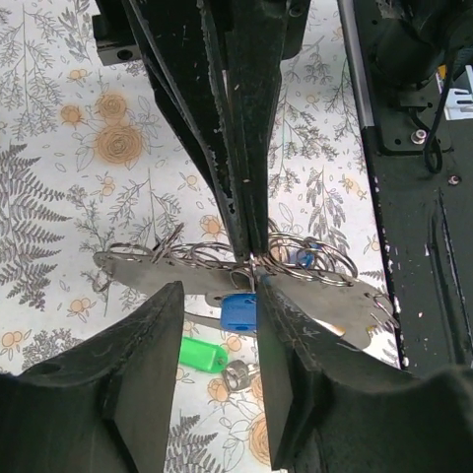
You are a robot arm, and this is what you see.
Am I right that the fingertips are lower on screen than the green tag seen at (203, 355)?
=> No.
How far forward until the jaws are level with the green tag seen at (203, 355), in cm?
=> For the fingertips to be even with the green tag seen at (203, 355), the arm must advance 6.9 cm.
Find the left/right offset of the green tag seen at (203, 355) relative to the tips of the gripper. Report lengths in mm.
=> The horizontal offset in the image from the tool tip to the green tag seen at (203, 355) is 13 mm to the left.
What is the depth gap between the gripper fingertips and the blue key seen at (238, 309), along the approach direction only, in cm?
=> The forward offset of the blue key seen at (238, 309) from the gripper's fingertips along the tool axis is 0.7 cm.
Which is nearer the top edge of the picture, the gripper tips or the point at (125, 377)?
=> The gripper tips are closer to the top edge than the point at (125, 377).
